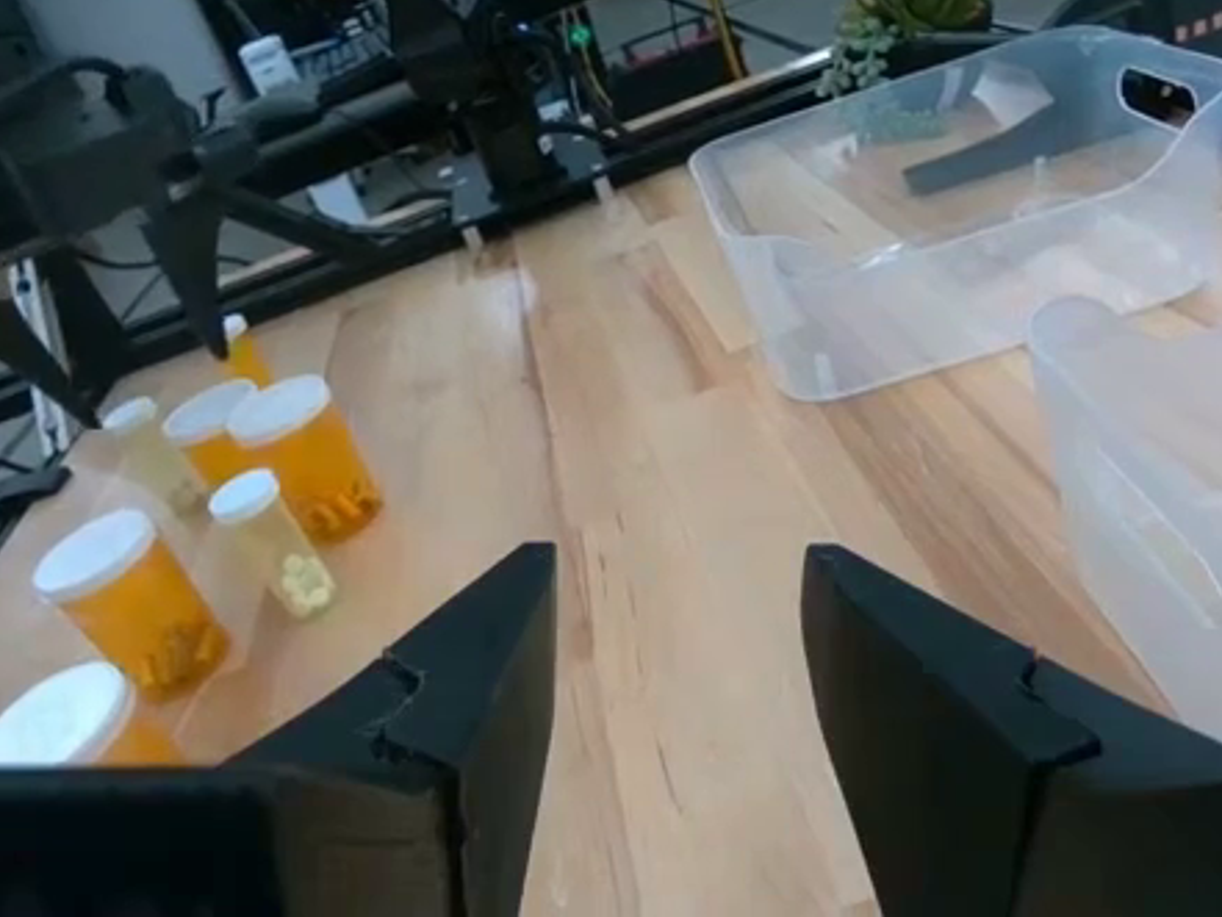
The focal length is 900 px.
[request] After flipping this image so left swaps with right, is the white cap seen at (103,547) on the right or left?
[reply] Right
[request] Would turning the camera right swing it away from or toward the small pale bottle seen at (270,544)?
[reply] Away from
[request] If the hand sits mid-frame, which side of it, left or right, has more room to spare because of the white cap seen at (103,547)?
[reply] Right
